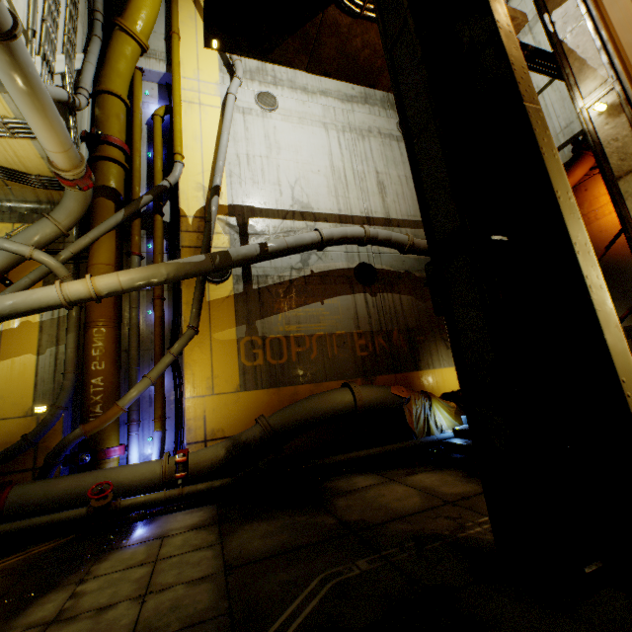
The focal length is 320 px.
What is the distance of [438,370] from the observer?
10.3m

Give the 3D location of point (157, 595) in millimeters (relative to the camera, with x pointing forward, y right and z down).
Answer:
(3029, -1519, 2684)

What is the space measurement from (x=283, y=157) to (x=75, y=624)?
1120 cm

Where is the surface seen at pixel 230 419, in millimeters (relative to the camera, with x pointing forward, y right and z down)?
(7895, -2134, 2578)

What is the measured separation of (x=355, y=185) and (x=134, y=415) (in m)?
9.73

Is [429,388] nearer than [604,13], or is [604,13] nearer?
[604,13]

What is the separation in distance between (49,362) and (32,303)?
5.12ft

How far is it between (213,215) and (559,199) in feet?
26.0

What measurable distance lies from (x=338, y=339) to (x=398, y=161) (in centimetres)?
769

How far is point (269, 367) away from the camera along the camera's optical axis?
8.54m

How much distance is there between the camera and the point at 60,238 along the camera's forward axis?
773 cm

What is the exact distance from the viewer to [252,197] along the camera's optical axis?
976 cm

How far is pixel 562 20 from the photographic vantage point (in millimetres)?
5918

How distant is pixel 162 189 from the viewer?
851cm

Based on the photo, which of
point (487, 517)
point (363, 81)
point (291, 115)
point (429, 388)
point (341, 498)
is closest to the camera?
point (487, 517)

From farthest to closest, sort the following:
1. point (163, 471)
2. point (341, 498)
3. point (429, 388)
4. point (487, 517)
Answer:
point (429, 388)
point (163, 471)
point (341, 498)
point (487, 517)

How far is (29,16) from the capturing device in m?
5.81

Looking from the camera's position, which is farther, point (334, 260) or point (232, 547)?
point (334, 260)

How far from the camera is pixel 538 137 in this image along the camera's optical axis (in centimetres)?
281

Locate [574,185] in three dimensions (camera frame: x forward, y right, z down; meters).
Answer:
(8.14, 6.65, -3.37)

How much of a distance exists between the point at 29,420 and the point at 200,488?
13.4 feet

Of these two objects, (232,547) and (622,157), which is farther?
(622,157)

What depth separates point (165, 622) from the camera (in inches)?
104
